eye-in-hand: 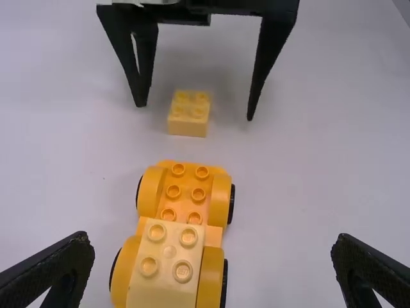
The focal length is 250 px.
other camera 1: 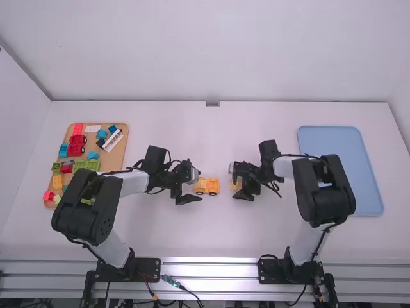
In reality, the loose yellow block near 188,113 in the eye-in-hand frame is 1.3 inches wide.
